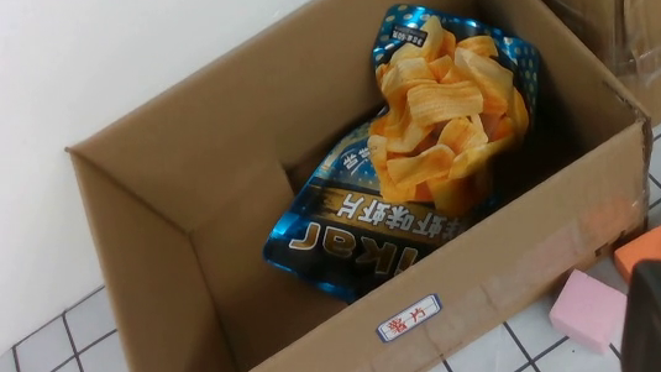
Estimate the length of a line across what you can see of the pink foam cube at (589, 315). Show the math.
True size ≈ 4.2 cm
Edges: (576, 341), (605, 284)
Size in pixels = √((605 - 576)² + (341 - 284)²) = 64 px
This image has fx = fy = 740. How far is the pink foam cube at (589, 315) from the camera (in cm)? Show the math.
Depth = focal length · true size / size in pixels = 740 · 4.2 / 64 = 48.6 cm
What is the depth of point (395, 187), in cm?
51.8
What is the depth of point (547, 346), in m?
0.496
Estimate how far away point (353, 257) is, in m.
0.522
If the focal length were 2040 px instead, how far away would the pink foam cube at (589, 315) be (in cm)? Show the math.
Depth = focal length · true size / size in pixels = 2040 · 4.2 / 64 = 133.9 cm
